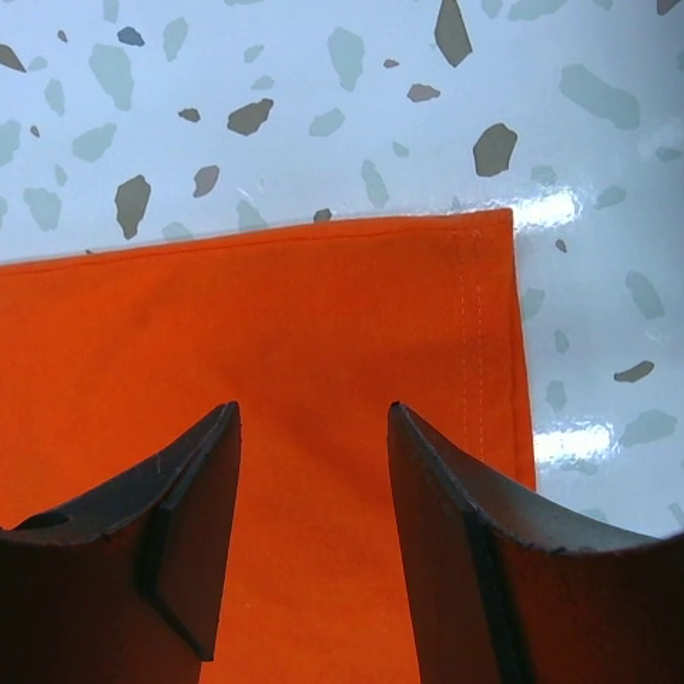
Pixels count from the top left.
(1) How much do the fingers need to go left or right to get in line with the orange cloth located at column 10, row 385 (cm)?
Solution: Approximately 13.2cm to the left.
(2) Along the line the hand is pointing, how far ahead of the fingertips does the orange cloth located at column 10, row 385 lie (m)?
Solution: Still 0.061m.
